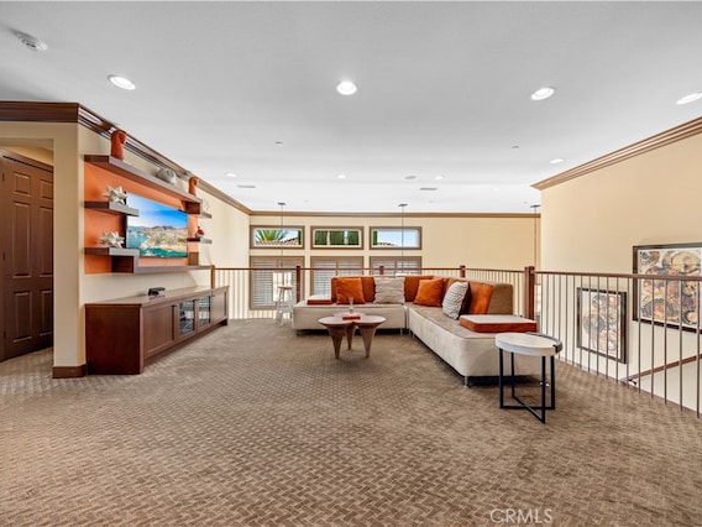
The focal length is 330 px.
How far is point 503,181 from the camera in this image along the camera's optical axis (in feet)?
19.7

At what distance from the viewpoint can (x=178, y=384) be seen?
314 cm

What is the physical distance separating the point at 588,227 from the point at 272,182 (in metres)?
5.44

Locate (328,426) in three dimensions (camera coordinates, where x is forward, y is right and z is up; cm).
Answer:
(231, -16, -114)

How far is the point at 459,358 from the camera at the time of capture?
3.12 m

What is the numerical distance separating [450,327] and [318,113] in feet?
8.74

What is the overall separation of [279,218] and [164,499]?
27.9 feet

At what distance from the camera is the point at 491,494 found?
1.63 m

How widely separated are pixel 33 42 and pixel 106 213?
5.98 ft

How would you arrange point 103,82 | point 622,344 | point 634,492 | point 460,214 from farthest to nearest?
point 460,214 > point 622,344 > point 103,82 > point 634,492

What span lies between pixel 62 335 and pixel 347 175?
4315 mm

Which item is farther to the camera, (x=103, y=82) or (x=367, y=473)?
(x=103, y=82)

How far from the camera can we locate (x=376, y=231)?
9.85 m

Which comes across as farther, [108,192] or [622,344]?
[622,344]

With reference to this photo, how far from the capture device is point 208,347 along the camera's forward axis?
177 inches

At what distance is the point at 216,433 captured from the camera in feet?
7.29

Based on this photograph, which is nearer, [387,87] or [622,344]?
[387,87]

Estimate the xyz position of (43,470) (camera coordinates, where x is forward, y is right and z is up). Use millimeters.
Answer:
(1825, -1702, -1148)

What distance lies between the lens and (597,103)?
3.09 meters

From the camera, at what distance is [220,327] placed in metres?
5.83

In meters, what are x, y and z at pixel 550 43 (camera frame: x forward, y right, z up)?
(2.24, 1.37, 1.51)

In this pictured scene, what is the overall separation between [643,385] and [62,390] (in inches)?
268

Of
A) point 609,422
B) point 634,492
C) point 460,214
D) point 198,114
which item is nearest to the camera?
point 634,492
